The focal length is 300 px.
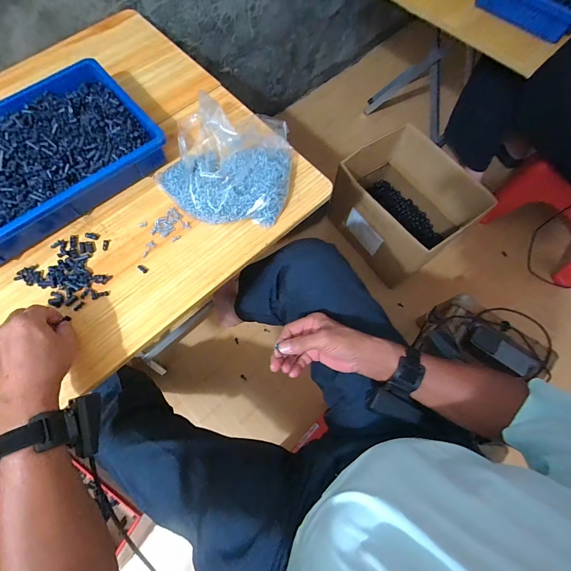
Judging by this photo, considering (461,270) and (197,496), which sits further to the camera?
(461,270)

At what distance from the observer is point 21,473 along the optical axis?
11.27 inches

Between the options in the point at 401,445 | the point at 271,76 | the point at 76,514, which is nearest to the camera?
the point at 76,514

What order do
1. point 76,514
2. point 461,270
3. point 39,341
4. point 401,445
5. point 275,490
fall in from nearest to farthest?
point 76,514 → point 39,341 → point 401,445 → point 275,490 → point 461,270

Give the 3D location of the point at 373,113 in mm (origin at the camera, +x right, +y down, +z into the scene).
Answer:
(383, -750, 1304)

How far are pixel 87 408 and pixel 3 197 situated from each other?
375 mm

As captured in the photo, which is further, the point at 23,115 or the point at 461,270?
the point at 461,270

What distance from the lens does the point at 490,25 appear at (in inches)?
29.79

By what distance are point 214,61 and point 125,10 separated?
0.281 meters

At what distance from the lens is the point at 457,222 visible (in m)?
0.918

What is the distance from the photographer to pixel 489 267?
3.650ft

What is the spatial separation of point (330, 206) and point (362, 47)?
0.818 metres

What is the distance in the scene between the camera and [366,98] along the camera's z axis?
1239 millimetres

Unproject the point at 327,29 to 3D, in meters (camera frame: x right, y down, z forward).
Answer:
(0.156, -0.950, 1.108)

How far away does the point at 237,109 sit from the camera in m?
0.568

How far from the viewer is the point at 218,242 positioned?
482mm

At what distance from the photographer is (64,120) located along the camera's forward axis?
1.604ft

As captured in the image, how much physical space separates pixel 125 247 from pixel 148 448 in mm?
327

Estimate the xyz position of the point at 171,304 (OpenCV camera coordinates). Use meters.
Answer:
(-0.169, 0.028, 0.446)

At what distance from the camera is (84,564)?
27.8 cm

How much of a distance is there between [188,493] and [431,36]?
1.424m

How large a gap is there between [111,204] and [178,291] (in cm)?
19.9

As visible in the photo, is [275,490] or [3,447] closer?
[3,447]
